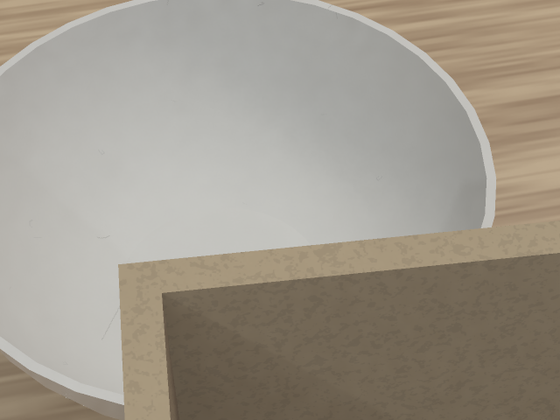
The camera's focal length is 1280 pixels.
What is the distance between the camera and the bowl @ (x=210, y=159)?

19.0 in

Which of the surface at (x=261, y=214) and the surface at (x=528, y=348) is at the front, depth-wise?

the surface at (x=528, y=348)

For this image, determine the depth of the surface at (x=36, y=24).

21.7 in

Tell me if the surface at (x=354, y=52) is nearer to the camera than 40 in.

yes

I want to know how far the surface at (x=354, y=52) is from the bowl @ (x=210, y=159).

2.7 in

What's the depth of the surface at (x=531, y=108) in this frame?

20.2 in

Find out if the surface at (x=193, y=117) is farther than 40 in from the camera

no

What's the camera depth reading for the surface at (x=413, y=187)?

17.6 in

